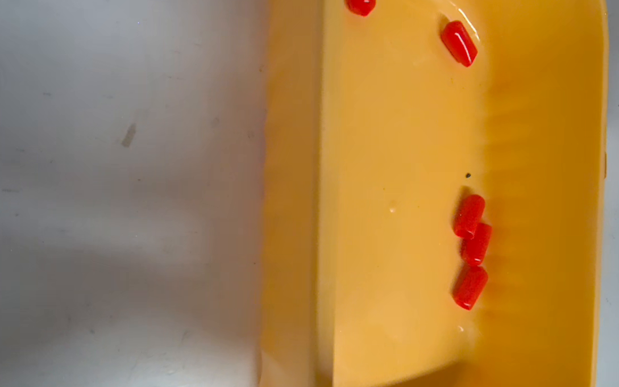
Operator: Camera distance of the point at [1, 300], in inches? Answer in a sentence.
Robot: Relative to the camera, the point at [1, 300] sits at a depth of 4.5 inches.
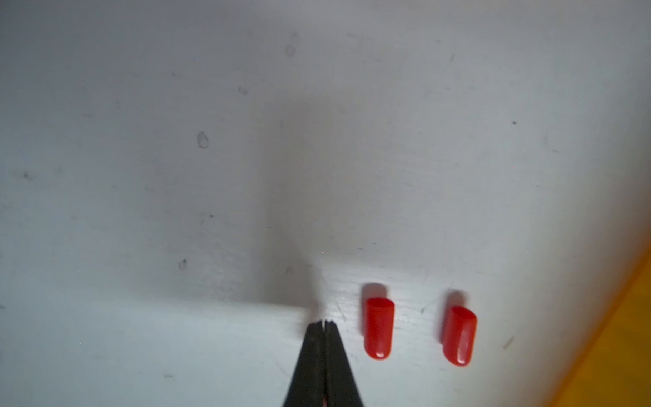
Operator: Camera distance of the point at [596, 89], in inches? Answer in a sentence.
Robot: Relative to the camera, the point at [596, 89] sits at a depth of 3.8 inches.
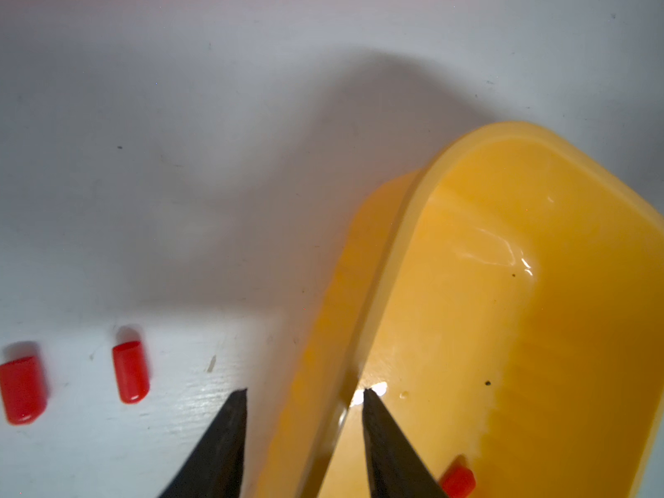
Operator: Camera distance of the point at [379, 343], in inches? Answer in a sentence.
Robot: Relative to the camera, the point at [379, 343] sits at a depth of 6.3 inches.
